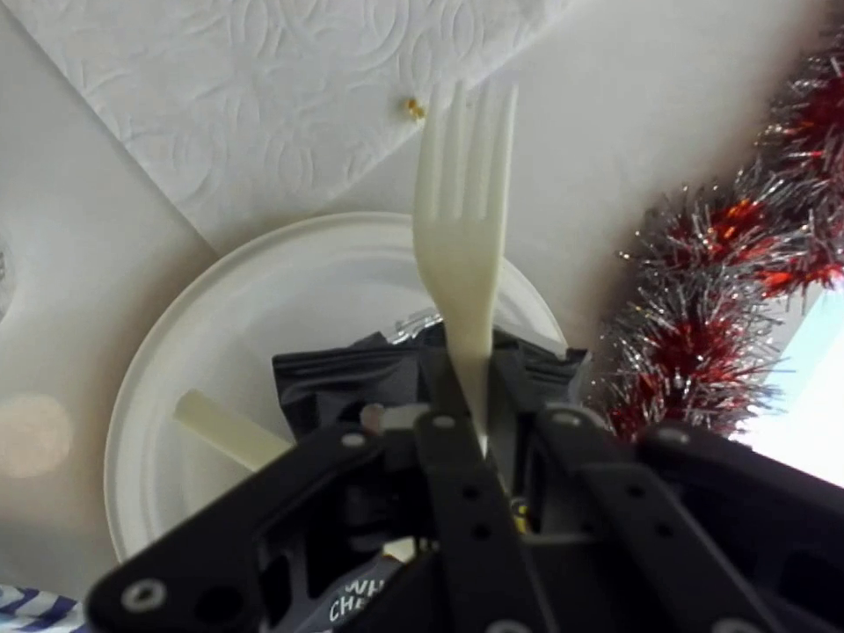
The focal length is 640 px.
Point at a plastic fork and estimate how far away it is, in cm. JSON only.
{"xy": [465, 246], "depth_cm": 17.6}
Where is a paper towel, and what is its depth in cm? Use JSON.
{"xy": [279, 98], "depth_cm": 27.2}
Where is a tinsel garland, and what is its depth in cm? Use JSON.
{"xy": [701, 299], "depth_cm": 31.1}
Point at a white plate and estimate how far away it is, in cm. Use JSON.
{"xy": [244, 333], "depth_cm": 28.0}
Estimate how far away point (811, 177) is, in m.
0.333
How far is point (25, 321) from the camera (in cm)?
25.6
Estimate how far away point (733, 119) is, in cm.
34.7
